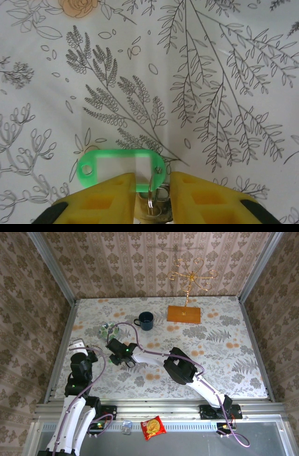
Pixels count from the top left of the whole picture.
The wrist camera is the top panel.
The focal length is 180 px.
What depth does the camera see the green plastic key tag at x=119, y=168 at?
Somewhere near 10.2 centimetres.
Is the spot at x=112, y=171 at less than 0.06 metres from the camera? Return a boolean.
False
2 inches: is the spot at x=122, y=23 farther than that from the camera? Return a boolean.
True
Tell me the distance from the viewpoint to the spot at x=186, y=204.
6.1 centimetres from the camera.
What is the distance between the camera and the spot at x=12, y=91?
Depth: 12.0 centimetres.
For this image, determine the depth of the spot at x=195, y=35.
I'd say 10.8 centimetres.
